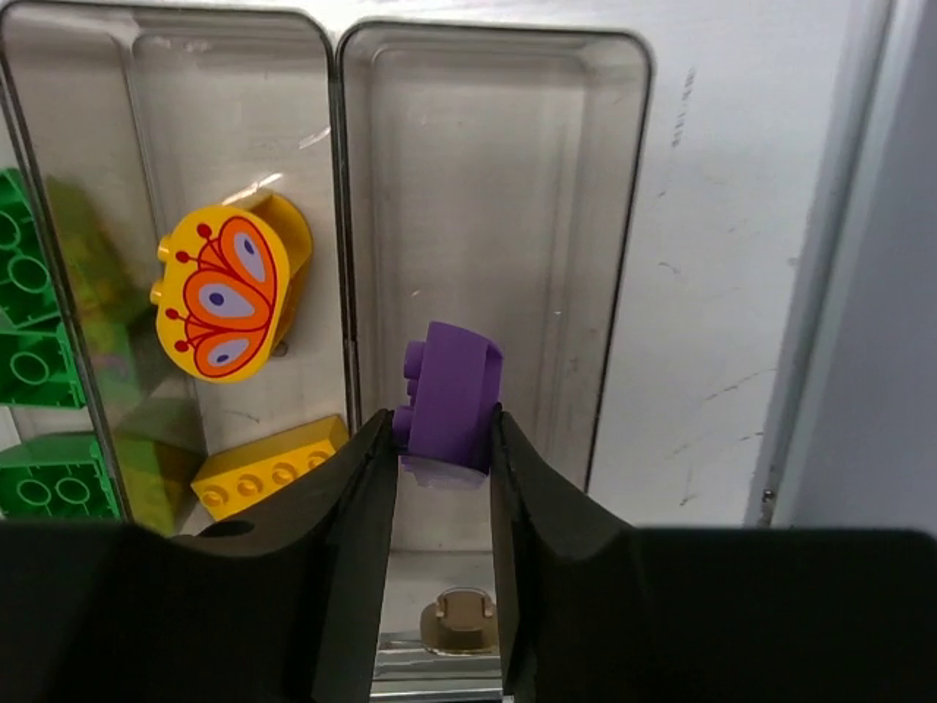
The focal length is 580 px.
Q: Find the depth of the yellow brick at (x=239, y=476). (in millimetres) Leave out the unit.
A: 233
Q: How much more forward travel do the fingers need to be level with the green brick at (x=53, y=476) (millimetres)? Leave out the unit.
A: 25
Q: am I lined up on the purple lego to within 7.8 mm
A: no
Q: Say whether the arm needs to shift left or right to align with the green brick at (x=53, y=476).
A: left
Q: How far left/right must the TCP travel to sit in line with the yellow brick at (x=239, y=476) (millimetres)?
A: 88 left
